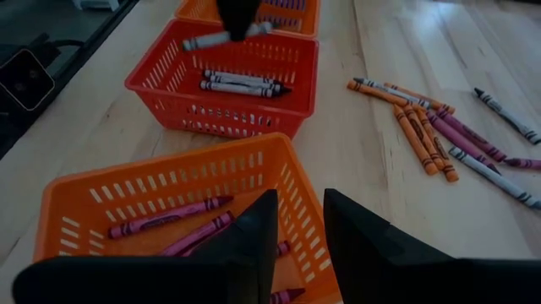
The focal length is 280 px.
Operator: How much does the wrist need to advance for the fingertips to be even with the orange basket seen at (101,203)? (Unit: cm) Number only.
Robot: 6.4
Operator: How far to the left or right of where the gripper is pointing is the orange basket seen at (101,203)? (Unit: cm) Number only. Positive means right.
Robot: -12.6
